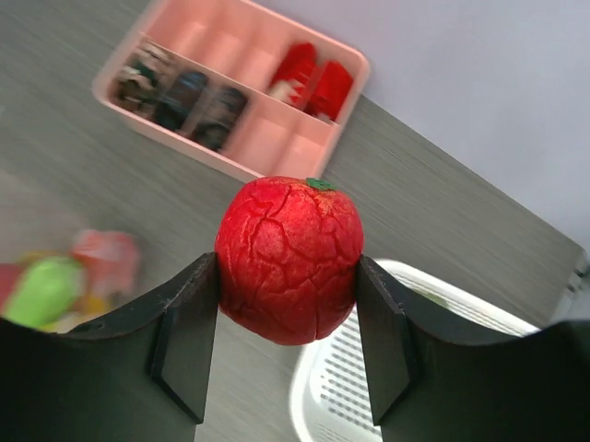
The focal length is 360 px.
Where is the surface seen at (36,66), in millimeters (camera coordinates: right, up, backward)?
(-399, 236, -548)

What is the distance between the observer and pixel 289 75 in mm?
515

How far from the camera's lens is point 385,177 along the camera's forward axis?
563 mm

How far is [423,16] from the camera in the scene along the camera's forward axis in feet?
1.383

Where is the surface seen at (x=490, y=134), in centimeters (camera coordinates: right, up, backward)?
(27.4, 12.1, -50.5)

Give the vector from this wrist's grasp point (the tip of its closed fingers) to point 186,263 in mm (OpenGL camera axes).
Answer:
(-150, -42, -352)

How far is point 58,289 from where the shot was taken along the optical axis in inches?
12.67

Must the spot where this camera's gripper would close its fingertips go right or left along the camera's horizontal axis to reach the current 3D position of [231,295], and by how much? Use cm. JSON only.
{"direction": "left", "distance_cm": 2.0}

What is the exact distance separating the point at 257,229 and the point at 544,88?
1.428 ft

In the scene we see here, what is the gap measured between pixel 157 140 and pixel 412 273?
1.316ft

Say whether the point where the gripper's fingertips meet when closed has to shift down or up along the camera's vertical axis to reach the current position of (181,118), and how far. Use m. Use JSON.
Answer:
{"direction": "up", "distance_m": 0.153}

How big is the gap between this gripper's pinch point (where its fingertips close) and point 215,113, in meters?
0.370

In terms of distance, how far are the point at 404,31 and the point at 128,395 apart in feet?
1.653

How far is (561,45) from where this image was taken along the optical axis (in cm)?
36.0

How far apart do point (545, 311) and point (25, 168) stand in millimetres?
791

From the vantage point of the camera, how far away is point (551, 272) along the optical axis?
21.82 inches

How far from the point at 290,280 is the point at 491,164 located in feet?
1.746

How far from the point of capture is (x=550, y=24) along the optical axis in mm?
351

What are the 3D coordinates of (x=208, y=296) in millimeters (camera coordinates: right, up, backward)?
(-29, -25, -118)

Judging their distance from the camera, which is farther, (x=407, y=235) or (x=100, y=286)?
(x=407, y=235)

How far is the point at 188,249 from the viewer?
506 millimetres

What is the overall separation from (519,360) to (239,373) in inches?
18.83

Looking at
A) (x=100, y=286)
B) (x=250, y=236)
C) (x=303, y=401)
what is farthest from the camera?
(x=303, y=401)

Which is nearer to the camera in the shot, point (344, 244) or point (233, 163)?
point (344, 244)

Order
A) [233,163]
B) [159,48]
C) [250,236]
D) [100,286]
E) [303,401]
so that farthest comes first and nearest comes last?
[159,48] → [233,163] → [303,401] → [100,286] → [250,236]

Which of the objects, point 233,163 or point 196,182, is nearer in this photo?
point 233,163

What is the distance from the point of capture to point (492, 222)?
0.564 m
